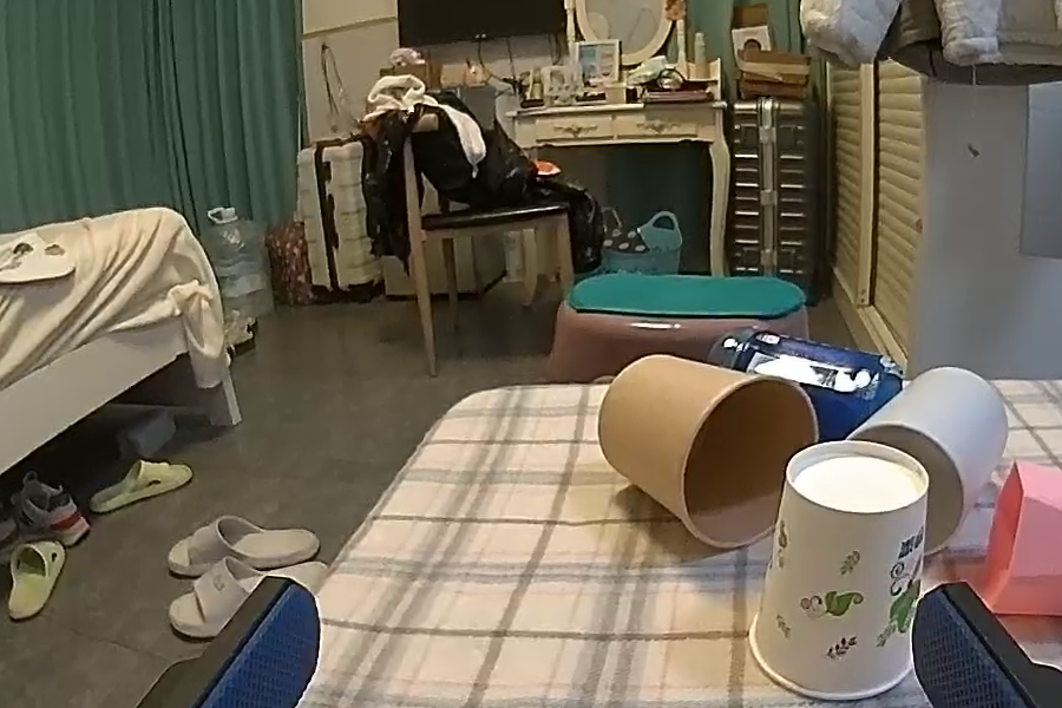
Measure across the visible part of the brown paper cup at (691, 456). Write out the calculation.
Physical size ≈ 6.9 cm
Edges: (667, 507), (732, 372)
Apparent size = √((732 − 667)² + (507 − 372)²) = 150 px
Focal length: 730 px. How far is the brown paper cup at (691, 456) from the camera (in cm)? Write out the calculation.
Distance from the camera = focal length × physical size / apparent size = 730 × 6.9 / 150 = 33.6 cm
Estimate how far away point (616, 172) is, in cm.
262.4
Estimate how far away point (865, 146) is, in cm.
191.9
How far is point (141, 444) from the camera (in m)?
1.559
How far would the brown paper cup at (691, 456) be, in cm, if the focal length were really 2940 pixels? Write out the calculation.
Distance from the camera = focal length × physical size / apparent size = 2940 × 6.9 / 150 = 135.2 cm
